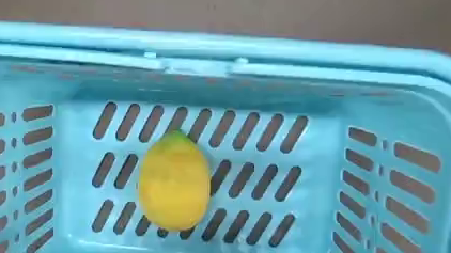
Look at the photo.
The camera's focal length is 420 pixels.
What is the longest measurement of the yellow fruit seen at [174, 180]? About 8.6 centimeters.
Grasp planning: width of the yellow fruit seen at [174, 180]? The yellow fruit seen at [174, 180]: about 6.1 centimeters.
what is distance of the yellow fruit seen at [174, 180] to the camera I'd estimate 33.7 centimeters.
